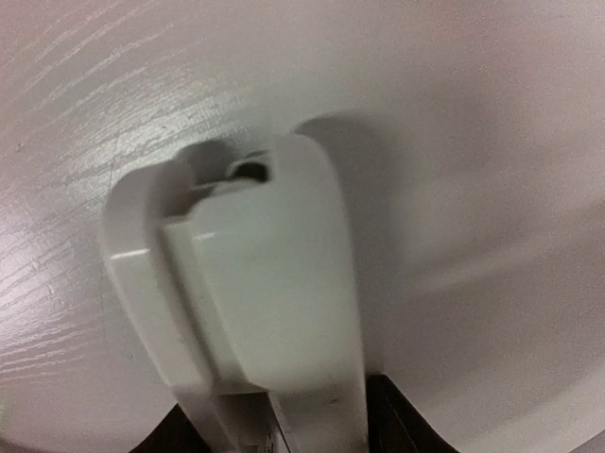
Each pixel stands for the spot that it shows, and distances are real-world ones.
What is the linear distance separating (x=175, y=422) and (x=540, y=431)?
191mm

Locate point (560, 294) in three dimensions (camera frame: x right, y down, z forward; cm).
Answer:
(8.9, 2.3, 8.3)

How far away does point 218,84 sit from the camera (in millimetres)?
61

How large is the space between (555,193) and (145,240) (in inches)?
3.79

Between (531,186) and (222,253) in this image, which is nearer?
(222,253)

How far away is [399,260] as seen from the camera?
7.7cm

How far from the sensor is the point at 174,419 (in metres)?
0.067

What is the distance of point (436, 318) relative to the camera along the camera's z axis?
8.4 cm

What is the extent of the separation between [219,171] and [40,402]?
0.157m

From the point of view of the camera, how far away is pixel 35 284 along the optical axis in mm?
82

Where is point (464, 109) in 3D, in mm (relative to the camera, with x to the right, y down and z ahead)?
(37, -26, 62)

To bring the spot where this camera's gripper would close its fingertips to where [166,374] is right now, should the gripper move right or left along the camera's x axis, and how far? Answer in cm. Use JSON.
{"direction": "left", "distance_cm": 2.6}

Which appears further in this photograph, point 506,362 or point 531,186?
point 506,362

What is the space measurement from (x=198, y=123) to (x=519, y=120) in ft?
0.241

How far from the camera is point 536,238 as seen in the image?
74 mm

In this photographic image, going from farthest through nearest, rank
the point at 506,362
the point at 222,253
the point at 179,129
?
the point at 506,362, the point at 179,129, the point at 222,253

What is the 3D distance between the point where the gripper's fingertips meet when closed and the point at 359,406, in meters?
0.038

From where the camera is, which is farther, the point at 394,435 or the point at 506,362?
the point at 506,362

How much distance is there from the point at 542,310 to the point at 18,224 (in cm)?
16.8

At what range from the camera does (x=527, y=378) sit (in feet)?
0.327

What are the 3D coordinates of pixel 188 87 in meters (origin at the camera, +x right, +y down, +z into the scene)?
(-0.022, -0.029, 0.061)

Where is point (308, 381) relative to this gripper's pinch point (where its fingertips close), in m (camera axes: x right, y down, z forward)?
(0.000, -0.023, -0.039)

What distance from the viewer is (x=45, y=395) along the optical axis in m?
0.109

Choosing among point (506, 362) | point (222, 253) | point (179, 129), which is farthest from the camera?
point (506, 362)

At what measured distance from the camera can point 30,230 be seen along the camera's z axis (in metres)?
0.074

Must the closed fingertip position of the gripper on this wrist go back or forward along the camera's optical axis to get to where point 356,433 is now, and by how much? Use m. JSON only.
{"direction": "back", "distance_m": 0.030}
